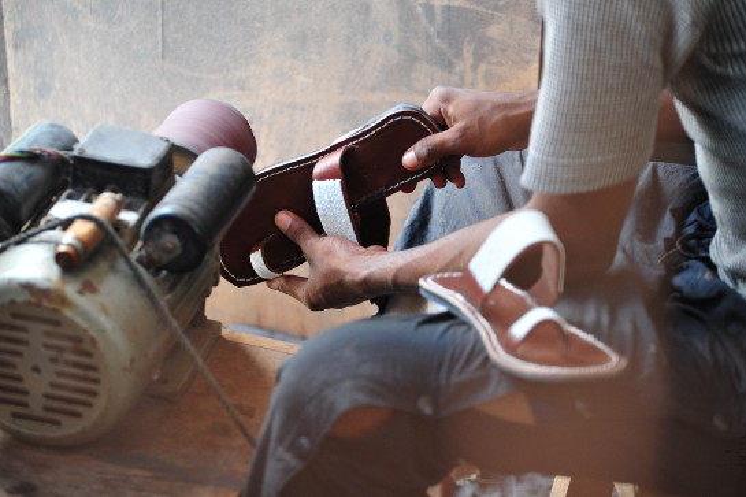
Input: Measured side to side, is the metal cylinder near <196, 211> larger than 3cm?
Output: yes
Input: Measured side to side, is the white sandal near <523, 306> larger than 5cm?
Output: yes
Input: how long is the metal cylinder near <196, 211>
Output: around 13.5cm
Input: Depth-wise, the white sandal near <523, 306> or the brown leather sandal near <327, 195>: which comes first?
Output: the white sandal
